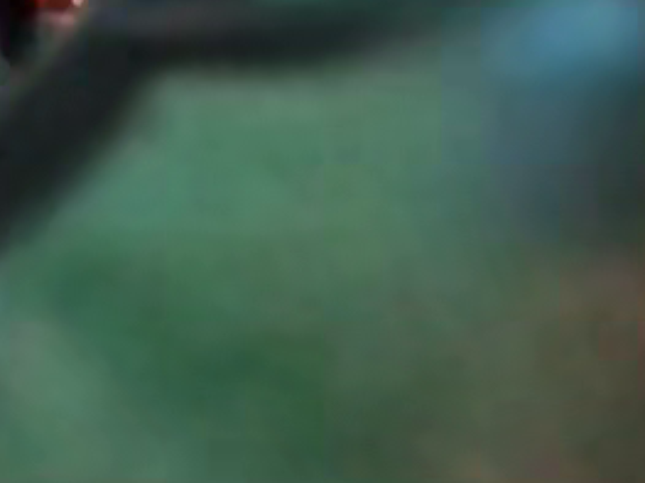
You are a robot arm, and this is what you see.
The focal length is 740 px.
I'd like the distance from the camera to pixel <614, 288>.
That's 3.4 inches.

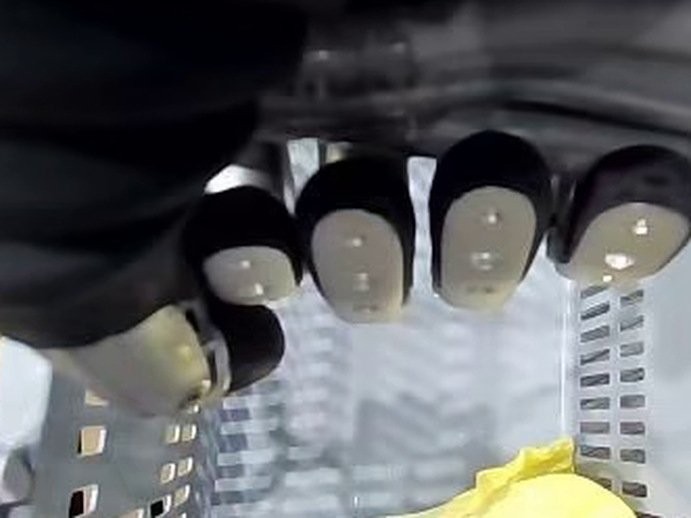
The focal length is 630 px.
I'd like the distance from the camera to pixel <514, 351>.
That's 14.0 inches.

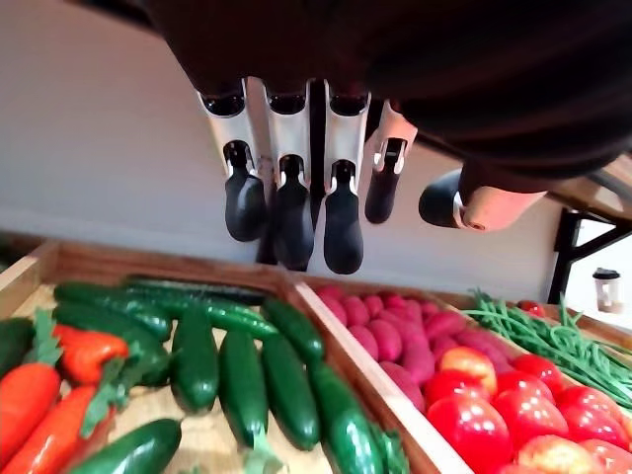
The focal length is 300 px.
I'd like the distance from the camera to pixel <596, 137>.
That's 2.7 inches.

